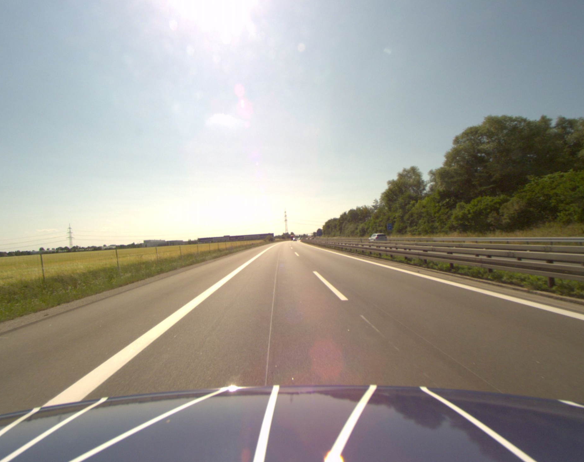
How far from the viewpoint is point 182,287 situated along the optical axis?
991cm

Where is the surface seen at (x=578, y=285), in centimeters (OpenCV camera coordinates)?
(593, 115, 628)

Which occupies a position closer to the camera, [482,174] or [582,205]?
[582,205]

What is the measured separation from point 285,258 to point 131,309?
600 inches

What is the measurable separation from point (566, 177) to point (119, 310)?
40118mm

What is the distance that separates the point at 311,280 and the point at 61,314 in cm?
762

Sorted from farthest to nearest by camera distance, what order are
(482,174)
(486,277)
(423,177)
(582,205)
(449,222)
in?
(423,177)
(449,222)
(482,174)
(582,205)
(486,277)

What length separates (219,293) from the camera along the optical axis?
8810 millimetres

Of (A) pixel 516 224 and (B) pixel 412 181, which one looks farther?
(B) pixel 412 181

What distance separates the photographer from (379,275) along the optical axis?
11.4 meters

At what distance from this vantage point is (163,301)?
776 cm

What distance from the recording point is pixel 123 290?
1029 centimetres

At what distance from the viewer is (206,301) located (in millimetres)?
7686

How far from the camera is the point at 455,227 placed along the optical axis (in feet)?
141

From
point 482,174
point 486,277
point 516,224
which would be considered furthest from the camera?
point 482,174

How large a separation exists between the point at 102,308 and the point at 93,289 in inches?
142

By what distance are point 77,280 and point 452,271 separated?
15370 millimetres

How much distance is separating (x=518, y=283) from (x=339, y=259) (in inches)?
480

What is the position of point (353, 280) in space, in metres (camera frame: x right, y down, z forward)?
(2.22, 1.84, 10.66)

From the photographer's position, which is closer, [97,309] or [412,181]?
[97,309]

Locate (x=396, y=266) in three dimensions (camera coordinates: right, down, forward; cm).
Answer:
(517, 182, 1458)

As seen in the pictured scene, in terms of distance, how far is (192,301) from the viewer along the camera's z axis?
7.61 meters

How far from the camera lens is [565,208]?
28691 mm
